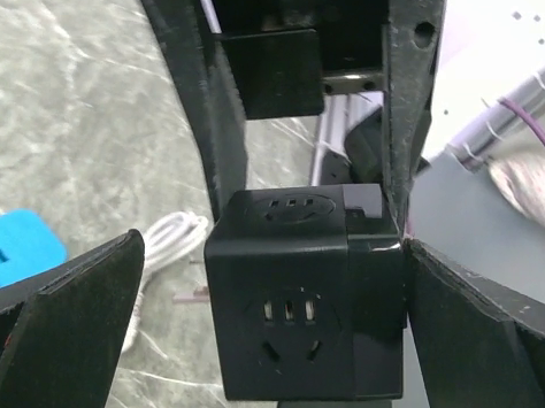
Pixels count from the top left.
breadth of the black cube socket seen at 304,261 = 5.8 cm
the black cube socket seen at 304,261 distance from lens = 13.2 cm
